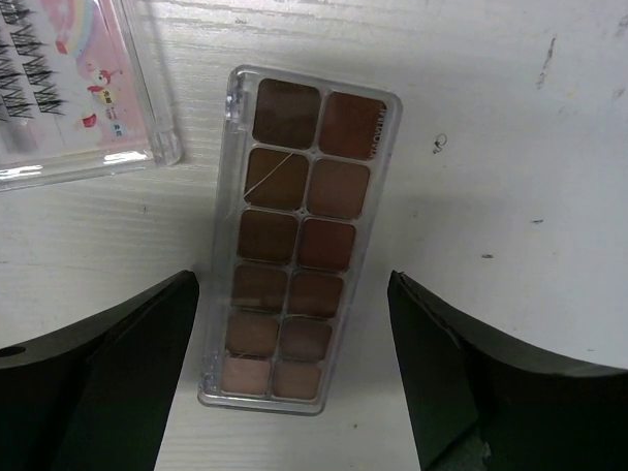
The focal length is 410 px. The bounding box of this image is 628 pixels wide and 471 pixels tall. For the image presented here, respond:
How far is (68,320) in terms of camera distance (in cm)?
15.4

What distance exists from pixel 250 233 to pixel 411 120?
0.067m

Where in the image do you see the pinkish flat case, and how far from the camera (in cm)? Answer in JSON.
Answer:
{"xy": [92, 82], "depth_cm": 12.1}

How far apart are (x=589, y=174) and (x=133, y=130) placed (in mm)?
158

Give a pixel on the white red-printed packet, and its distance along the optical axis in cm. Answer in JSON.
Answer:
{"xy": [71, 87], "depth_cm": 12.1}

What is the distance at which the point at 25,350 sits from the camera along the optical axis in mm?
76

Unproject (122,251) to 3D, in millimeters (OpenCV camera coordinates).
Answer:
(-69, 6, 144)

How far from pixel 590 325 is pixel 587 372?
140 mm

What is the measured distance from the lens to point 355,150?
13.4 centimetres

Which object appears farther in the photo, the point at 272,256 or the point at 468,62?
the point at 272,256

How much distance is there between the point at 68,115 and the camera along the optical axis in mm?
124

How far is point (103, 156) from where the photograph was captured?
5.11 inches

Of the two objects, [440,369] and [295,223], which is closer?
[440,369]

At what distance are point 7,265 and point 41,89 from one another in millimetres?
66

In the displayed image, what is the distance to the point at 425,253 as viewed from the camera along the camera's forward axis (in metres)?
0.154

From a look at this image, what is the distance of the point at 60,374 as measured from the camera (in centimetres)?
6.8

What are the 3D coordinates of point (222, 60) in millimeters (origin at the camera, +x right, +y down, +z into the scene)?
(-28, -53, 122)

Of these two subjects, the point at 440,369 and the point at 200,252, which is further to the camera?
the point at 200,252

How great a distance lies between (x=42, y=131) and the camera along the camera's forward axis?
0.125 metres
